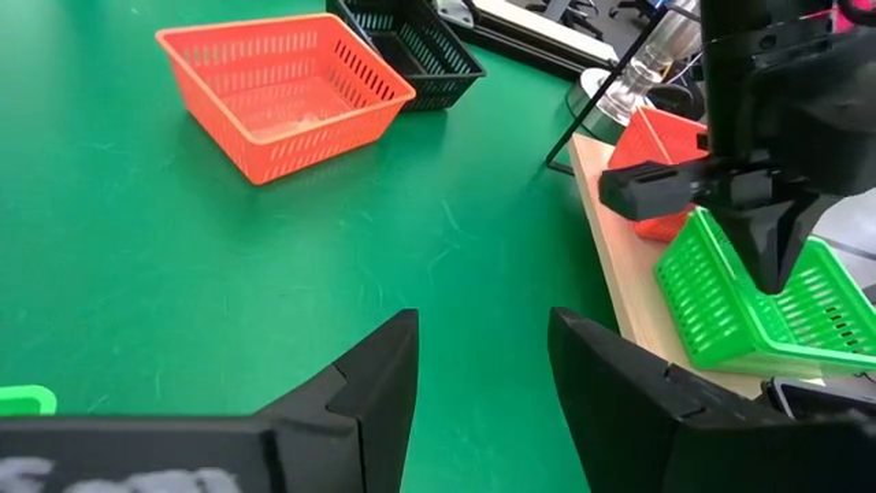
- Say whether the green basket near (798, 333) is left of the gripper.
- No.
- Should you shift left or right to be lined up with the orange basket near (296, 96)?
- Hmm, left.
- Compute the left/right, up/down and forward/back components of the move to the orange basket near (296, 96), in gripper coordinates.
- The gripper should go 0.134 metres left, 0.046 metres up and 0.308 metres forward.
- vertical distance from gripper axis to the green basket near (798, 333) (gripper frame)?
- 0.133 metres down.
